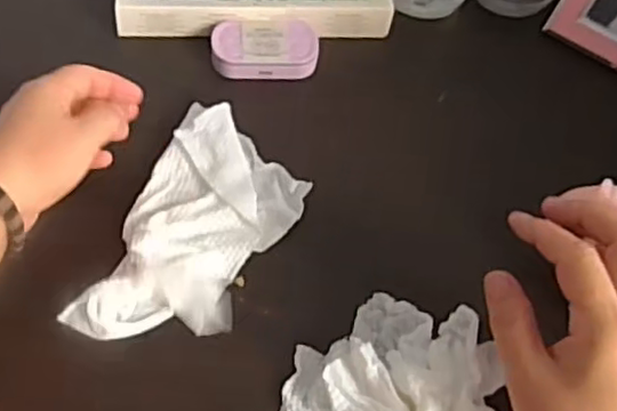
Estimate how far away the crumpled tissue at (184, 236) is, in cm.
46.1
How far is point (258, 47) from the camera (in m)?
0.544
